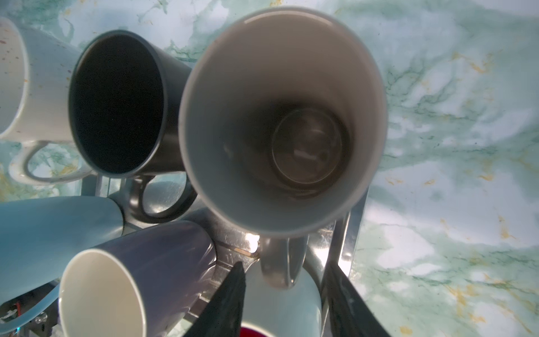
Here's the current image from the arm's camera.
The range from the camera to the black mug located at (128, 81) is 0.14 m.
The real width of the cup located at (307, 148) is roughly 0.08 m.
